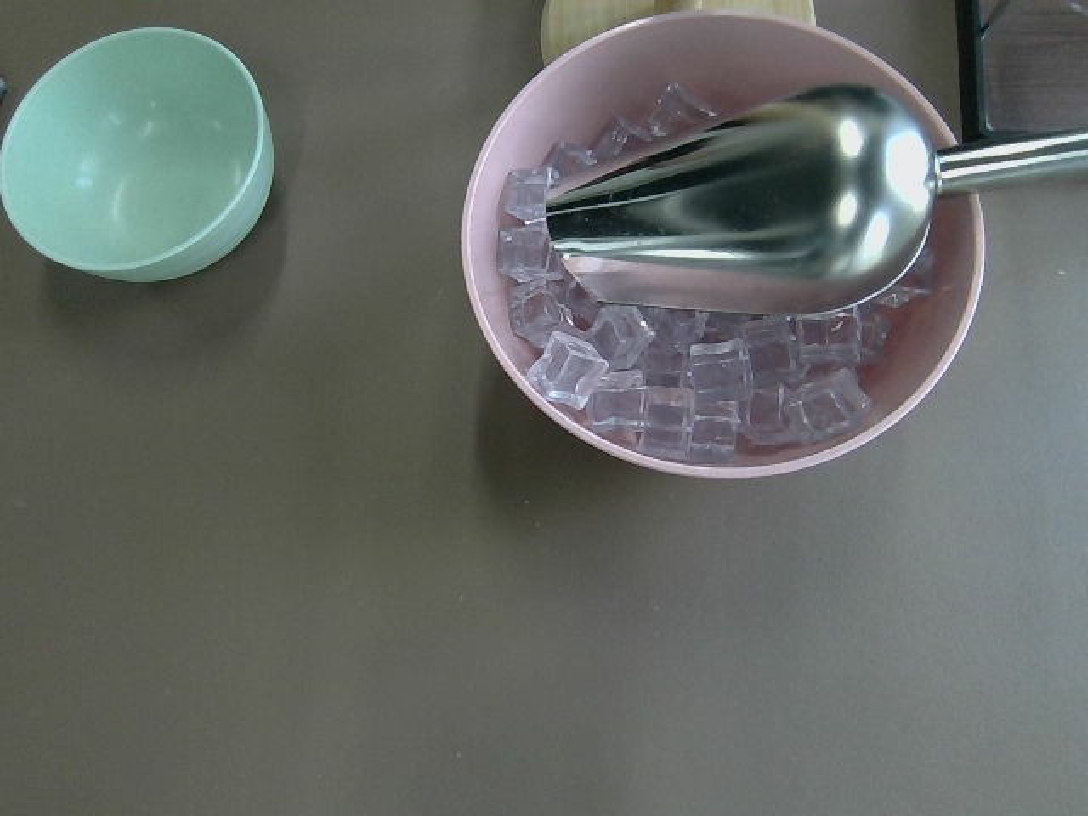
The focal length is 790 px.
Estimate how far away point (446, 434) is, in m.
0.39
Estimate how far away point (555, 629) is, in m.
0.36
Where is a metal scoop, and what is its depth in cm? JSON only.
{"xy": [791, 208], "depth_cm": 28.9}
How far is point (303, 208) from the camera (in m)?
0.43
